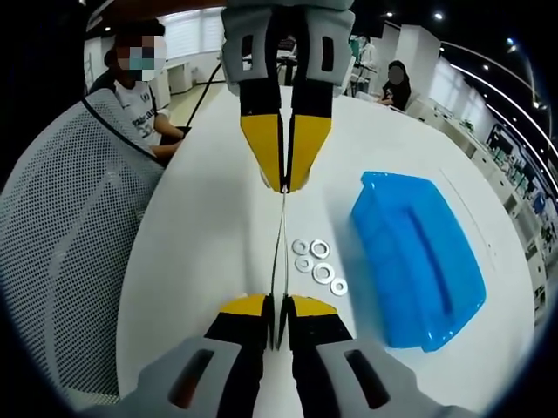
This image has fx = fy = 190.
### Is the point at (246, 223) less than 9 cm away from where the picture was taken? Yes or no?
No

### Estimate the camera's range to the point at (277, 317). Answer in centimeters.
13 cm

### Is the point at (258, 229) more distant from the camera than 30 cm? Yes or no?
No

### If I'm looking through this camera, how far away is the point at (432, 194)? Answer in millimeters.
172 mm

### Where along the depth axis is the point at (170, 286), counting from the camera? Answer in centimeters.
12 cm

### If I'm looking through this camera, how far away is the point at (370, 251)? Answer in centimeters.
16 cm

